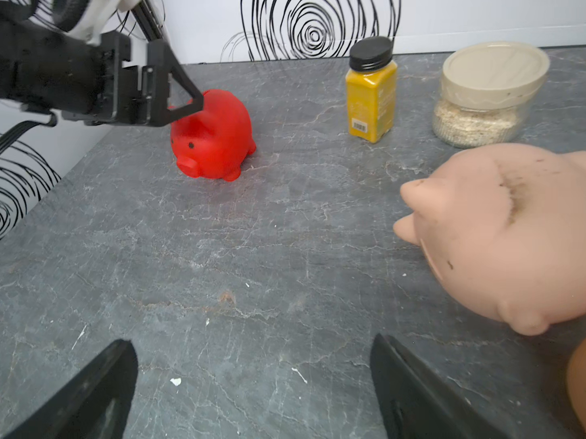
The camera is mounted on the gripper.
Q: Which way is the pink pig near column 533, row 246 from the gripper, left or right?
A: Confirmed: right.
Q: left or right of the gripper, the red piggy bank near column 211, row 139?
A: From what I can see, left.
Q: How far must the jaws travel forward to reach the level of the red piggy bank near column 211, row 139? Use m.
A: Close to 0.260 metres.
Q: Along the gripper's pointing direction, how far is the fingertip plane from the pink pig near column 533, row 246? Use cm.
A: 5.8 centimetres from the fingertips.
